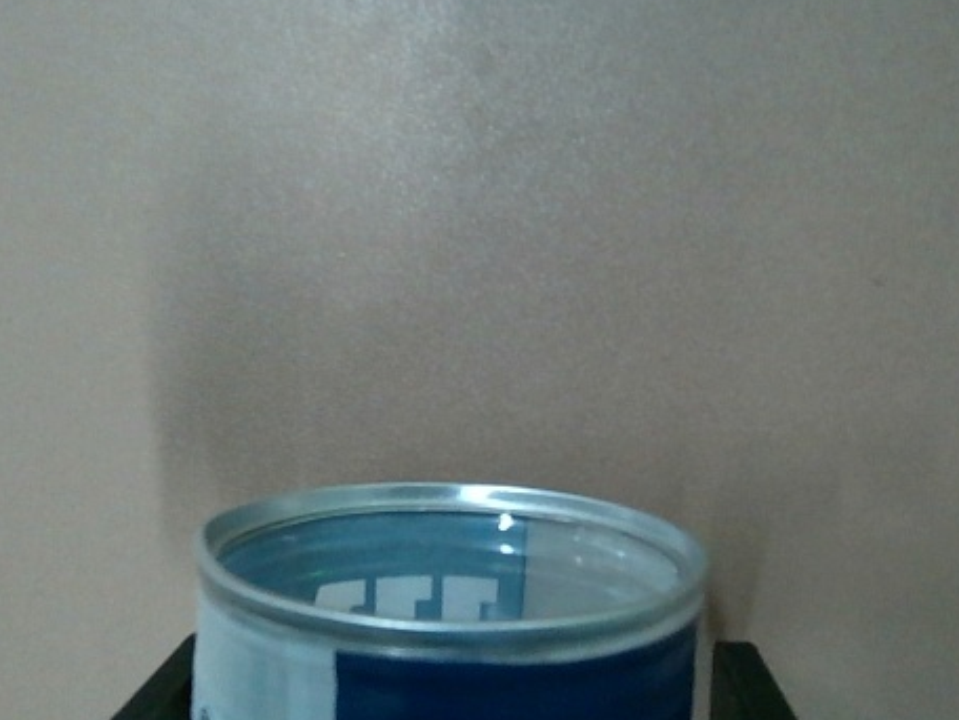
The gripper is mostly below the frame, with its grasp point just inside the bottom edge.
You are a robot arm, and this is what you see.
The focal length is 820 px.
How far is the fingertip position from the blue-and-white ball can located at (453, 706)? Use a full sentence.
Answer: The gap from the gripper tips to the blue-and-white ball can located at (453, 706) is around 3.2 inches.
